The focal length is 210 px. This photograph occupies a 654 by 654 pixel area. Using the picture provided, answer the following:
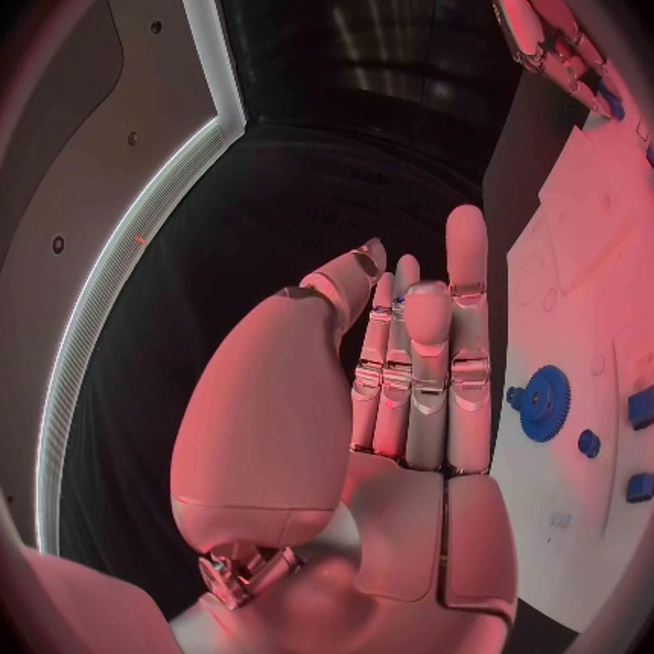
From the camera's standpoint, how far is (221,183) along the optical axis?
3.231 ft

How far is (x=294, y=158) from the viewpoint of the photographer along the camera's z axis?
92.0 cm

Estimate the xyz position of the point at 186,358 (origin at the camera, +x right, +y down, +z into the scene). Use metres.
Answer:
(-0.522, 0.091, 0.659)

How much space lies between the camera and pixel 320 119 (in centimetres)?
97.6

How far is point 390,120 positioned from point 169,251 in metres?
1.25

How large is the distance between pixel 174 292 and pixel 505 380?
43.12 inches

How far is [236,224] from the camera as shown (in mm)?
828

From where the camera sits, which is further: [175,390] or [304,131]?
[304,131]

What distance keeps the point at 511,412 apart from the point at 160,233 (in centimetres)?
155.2

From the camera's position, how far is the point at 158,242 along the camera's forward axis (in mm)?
931

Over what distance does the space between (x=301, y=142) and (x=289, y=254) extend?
668mm

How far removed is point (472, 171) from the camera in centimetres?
74.5

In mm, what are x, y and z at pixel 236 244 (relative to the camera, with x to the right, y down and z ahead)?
(-376, -276, 786)

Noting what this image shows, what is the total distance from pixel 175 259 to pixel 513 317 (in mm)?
1222

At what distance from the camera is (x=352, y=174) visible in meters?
0.82

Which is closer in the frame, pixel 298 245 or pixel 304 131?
pixel 298 245

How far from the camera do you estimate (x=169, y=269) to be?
827mm

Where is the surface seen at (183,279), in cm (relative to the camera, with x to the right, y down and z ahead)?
(-64.3, -17.3, 78.6)

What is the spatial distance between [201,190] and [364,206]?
0.98 meters

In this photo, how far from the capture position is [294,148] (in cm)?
96.2
